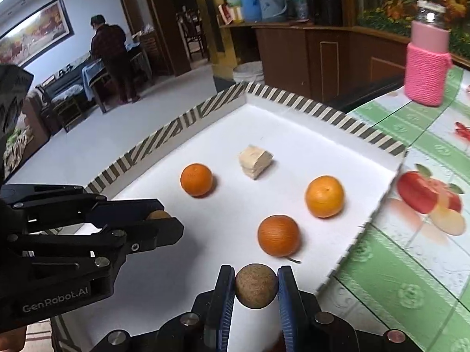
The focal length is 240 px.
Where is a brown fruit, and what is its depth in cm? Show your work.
Position in the image: (279, 231)
Edges: (257, 236), (300, 236)
Size in the image = 300 - 257 = 43 px
Physical size ≈ 3.0 cm
Distance from the camera = focal length · physical size / size in the image = 240 · 3.0 / 43 = 16.7 cm
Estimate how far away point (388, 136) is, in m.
0.203
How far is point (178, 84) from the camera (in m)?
2.754
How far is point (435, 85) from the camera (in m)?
0.272
